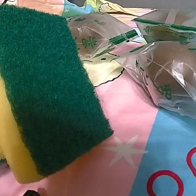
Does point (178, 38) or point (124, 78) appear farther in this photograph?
point (124, 78)

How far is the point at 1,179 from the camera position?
11.5 centimetres

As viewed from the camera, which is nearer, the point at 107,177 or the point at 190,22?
the point at 107,177

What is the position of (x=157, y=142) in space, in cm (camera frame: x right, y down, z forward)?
(4.1, 3.0, 12.6)

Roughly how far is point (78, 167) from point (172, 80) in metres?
0.085

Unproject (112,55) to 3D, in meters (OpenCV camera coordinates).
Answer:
(0.017, -0.053, 0.238)

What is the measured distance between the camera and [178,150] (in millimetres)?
118

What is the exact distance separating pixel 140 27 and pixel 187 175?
144 millimetres

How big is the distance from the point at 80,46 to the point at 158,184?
0.168 meters

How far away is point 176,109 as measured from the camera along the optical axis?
13.7 centimetres

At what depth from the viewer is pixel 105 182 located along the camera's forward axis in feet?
0.350

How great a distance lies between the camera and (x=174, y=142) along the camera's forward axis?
12.4 centimetres

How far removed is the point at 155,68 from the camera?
0.429 feet

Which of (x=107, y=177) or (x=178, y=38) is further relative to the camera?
(x=178, y=38)

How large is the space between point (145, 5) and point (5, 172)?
517 mm

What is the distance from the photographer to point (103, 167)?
0.115 metres

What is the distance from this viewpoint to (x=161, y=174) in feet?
0.349
